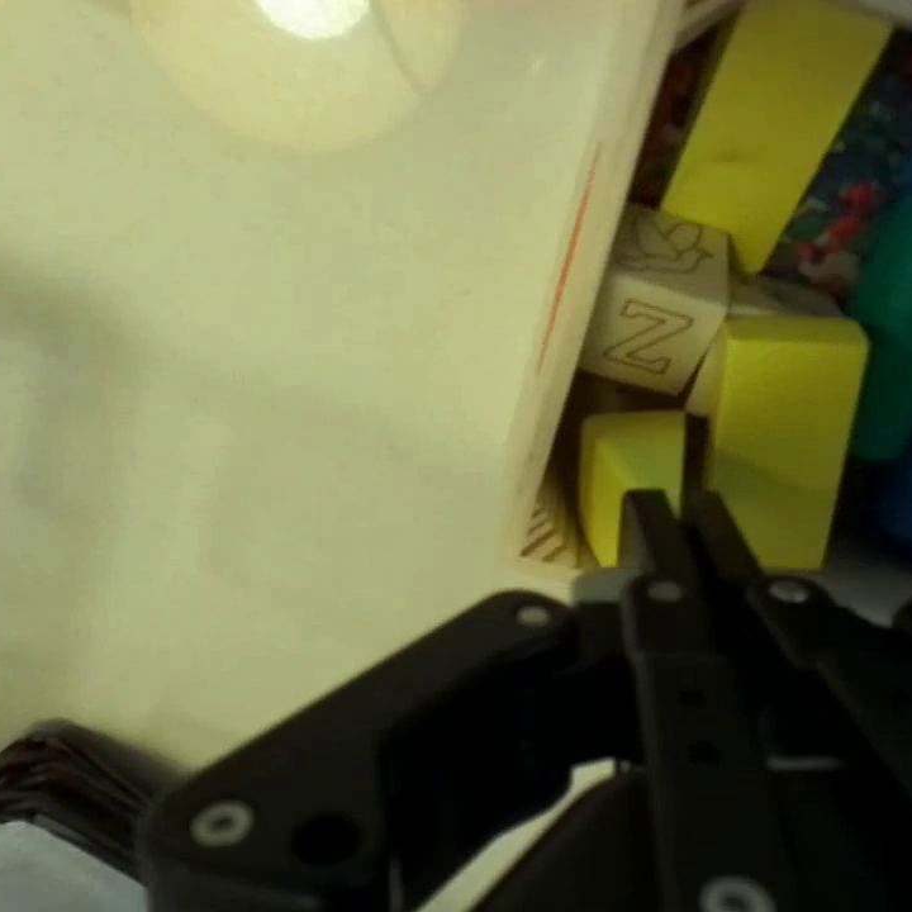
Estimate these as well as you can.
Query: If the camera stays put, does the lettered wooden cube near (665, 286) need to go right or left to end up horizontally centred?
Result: Left
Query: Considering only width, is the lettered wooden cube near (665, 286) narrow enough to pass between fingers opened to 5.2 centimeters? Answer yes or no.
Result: Yes
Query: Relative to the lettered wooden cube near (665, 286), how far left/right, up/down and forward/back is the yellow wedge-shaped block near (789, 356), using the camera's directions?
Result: Right by 2.5 centimeters / down by 1.5 centimeters / back by 0.4 centimeters
